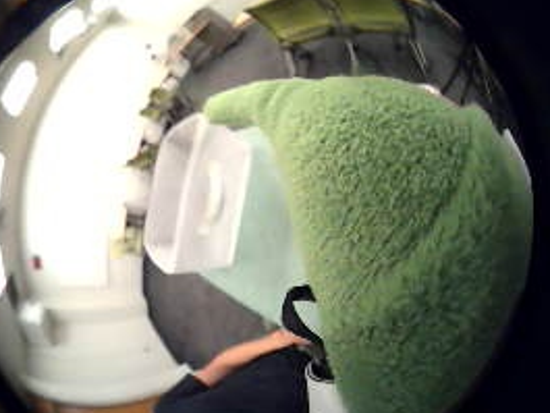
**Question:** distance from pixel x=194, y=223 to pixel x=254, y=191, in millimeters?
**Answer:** around 155 mm

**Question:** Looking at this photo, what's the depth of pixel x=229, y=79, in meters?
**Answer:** around 1.664 m

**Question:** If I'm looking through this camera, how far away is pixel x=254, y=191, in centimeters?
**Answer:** around 36.6 cm

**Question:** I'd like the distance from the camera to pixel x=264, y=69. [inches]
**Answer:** around 55.0 in

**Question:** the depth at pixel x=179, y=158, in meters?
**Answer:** around 0.408 m

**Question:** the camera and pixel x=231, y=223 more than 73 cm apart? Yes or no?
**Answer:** no

